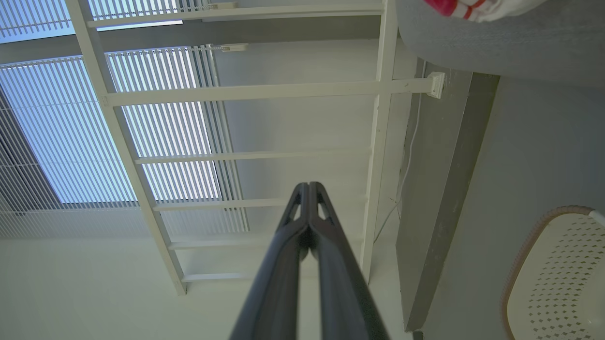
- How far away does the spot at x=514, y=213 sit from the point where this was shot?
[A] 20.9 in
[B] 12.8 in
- A
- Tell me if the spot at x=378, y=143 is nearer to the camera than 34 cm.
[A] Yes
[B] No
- B
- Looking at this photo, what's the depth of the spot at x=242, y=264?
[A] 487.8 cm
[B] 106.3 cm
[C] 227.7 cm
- B
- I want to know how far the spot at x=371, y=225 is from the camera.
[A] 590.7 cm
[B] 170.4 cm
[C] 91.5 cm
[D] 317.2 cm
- C
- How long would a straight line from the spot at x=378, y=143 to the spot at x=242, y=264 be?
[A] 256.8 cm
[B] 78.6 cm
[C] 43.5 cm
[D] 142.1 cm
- B
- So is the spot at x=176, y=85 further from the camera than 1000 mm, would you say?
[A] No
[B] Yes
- A
